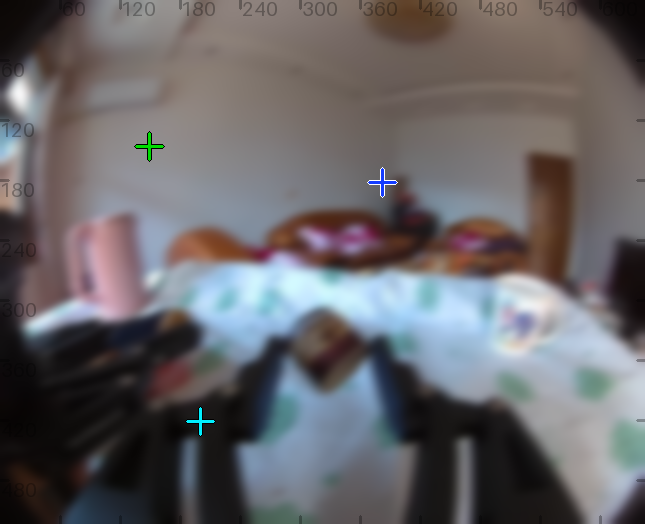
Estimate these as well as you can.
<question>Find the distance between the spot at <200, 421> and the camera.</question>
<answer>about 6 cm</answer>
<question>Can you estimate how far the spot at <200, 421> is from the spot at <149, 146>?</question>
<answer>about 269 cm</answer>
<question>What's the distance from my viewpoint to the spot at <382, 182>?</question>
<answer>about 420 cm</answer>
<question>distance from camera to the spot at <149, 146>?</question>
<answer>about 170 cm</answer>
